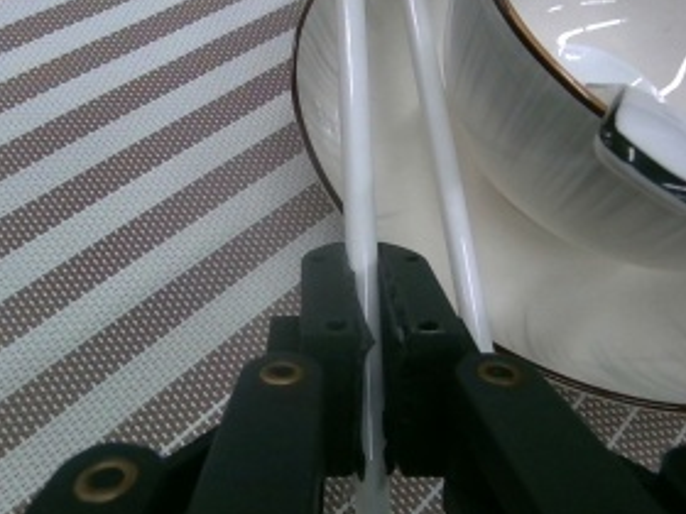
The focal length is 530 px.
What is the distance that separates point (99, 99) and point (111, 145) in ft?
0.064

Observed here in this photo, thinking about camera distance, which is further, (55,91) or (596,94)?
(55,91)

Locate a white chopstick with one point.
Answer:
[354,133]

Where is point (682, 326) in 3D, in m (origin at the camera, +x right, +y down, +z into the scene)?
(0.096, 0.020, 0.156)

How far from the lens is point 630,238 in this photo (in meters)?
0.116

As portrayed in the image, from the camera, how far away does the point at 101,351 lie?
0.131 m

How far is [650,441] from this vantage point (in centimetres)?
15.0

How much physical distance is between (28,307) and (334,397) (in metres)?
0.099

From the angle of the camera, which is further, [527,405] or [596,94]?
[596,94]

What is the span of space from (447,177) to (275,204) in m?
0.055

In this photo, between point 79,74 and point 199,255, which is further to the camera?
point 79,74

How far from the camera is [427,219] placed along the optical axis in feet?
0.531

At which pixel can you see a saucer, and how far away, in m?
(322, 108), 0.150 m

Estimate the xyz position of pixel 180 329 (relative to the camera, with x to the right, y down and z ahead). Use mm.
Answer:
(-43, 19, 138)

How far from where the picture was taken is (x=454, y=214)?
12.9cm

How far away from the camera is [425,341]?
0.074 metres

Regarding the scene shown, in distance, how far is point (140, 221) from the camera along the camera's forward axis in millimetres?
150

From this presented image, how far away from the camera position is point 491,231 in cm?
16.4

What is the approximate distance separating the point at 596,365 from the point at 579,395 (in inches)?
0.91
